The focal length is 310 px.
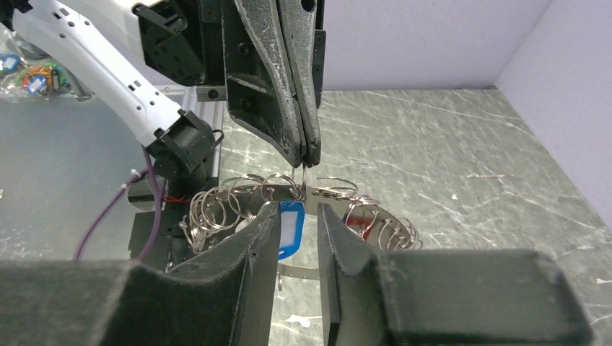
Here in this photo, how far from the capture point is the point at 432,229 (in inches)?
21.27

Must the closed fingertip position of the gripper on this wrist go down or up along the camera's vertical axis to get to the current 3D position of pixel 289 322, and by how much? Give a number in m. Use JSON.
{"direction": "down", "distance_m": 0.189}

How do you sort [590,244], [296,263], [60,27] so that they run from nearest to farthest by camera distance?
[60,27] < [296,263] < [590,244]

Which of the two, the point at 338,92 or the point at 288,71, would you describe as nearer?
the point at 288,71

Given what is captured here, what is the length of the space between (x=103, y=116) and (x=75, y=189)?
0.610 feet

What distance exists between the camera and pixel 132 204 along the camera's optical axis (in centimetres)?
51.5

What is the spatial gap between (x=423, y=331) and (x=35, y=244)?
24.33 inches

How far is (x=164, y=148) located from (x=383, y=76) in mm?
562

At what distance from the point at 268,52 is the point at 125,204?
489 millimetres

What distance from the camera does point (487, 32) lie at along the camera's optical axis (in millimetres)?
724

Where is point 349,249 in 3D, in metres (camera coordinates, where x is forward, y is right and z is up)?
(0.088, 0.011, -0.022)

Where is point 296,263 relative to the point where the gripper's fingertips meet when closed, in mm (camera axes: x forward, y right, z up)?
(333, -18, -123)

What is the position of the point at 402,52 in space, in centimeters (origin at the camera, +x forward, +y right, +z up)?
(73.5, 21.4, 28.0)

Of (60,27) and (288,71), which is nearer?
(288,71)

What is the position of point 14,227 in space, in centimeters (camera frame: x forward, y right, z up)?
(48.0, -46.0, -8.7)

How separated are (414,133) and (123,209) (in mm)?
582

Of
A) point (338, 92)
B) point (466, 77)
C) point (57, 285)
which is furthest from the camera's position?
point (466, 77)

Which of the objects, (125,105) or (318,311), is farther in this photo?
(318,311)

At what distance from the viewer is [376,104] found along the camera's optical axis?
2.438ft

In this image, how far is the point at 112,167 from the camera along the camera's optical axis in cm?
56.3

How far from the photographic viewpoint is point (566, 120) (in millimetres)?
650

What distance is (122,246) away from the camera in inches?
18.64

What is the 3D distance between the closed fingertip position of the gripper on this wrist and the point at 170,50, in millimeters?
212

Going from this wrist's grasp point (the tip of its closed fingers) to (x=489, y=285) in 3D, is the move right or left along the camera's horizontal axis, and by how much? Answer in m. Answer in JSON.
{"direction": "right", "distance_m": 0.024}

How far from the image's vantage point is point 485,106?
0.771 meters

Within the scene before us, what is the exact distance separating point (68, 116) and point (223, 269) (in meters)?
0.752

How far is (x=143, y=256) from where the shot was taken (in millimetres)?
464
